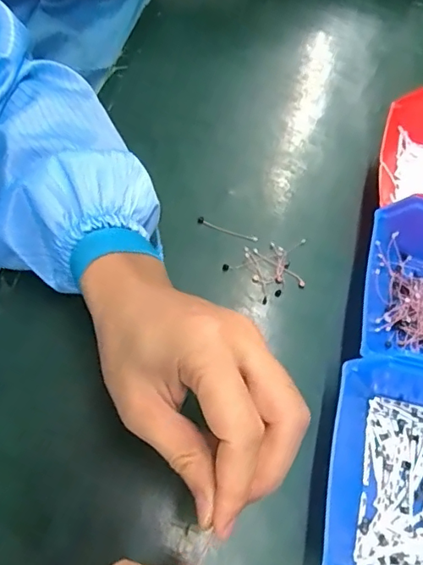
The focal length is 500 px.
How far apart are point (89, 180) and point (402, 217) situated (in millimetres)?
225

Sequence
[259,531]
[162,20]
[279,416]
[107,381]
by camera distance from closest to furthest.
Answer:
[279,416] → [107,381] → [259,531] → [162,20]

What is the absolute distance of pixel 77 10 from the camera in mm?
722

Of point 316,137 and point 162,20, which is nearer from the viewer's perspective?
point 316,137

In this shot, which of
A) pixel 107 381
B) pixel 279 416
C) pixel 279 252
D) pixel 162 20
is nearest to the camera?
pixel 279 416

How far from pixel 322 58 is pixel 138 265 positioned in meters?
0.339

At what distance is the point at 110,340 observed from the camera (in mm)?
263

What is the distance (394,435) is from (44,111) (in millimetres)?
322

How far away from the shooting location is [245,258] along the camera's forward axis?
38.7cm

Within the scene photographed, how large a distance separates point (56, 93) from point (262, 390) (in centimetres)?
26.4

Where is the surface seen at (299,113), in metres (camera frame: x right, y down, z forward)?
(0.083, -0.158, 0.456)

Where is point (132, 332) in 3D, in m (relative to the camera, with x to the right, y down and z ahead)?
(-0.039, 0.024, 0.249)

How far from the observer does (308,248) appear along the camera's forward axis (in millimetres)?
398

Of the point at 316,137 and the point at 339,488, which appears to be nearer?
the point at 339,488

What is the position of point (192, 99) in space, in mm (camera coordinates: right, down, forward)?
(-18, -176, 471)

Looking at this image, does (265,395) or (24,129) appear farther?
(24,129)

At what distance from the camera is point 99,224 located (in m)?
0.298

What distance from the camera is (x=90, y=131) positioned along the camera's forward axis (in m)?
0.346

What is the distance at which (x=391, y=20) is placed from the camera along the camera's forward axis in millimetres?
543

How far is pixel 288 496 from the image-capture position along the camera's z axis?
1.059ft

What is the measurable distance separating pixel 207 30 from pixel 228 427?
482 millimetres

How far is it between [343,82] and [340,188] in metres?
0.137

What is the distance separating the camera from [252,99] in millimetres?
467
